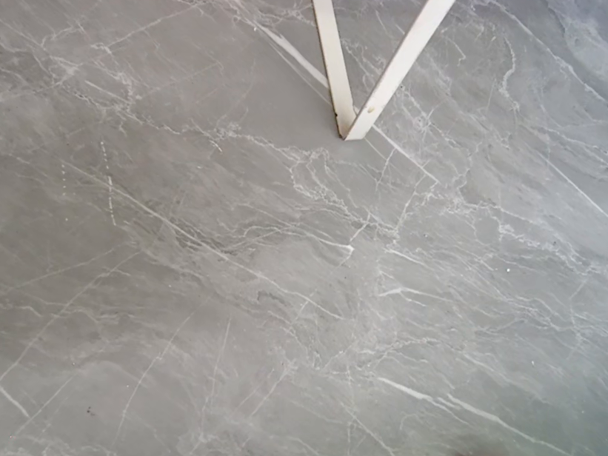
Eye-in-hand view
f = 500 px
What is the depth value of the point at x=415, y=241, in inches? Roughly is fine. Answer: Roughly 11 inches from the viewpoint.
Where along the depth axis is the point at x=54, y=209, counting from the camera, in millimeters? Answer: I'd estimate 238 millimeters.
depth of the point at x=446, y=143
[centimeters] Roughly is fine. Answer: Somewhere near 31 centimeters.
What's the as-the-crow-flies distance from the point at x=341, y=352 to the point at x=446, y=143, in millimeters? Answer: About 138 millimeters, straight-line.
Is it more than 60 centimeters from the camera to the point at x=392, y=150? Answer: no
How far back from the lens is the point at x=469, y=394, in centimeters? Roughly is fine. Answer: The point at x=469, y=394 sits about 27 centimeters away.
